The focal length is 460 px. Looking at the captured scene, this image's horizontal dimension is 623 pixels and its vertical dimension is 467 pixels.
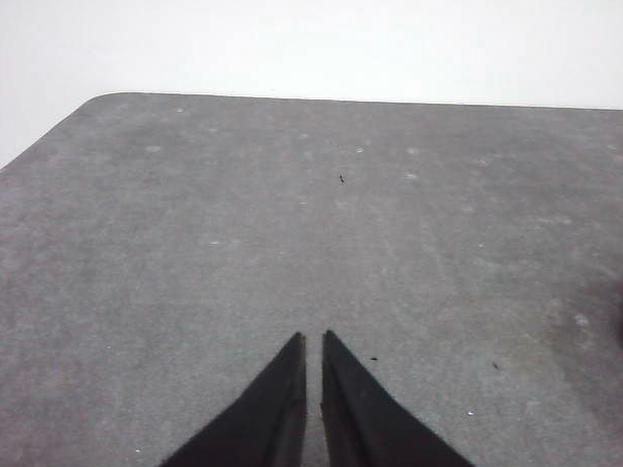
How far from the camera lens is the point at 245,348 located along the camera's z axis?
0.281m

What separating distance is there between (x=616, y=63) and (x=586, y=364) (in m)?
0.620

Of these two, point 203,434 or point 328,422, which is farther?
point 328,422

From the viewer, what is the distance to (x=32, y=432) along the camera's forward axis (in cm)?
22.9

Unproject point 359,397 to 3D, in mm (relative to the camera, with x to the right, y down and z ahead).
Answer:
(9, 31, 87)

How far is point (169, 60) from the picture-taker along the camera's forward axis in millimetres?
668

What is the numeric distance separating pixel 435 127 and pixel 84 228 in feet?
1.491

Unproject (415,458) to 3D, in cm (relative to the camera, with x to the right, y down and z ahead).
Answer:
(1.5, 3.4, 6.9)

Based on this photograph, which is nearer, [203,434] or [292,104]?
[203,434]

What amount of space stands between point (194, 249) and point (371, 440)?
1.016 ft

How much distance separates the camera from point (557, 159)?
553 millimetres

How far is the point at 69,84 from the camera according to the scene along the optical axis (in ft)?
2.231

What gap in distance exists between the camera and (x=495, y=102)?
730 mm

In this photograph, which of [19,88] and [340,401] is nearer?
[340,401]

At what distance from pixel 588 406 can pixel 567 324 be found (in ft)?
0.222

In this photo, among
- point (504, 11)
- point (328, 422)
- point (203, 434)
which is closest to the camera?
point (203, 434)

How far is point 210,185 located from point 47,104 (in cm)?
40.1

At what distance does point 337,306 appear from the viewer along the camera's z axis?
0.316 meters

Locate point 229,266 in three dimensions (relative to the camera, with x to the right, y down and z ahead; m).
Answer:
(-0.062, 0.025, 0.349)

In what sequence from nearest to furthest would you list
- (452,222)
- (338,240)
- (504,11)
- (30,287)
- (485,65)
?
(30,287)
(338,240)
(452,222)
(504,11)
(485,65)

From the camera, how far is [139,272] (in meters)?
0.339

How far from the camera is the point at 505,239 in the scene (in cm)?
39.8

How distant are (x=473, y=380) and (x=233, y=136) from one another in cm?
41.3
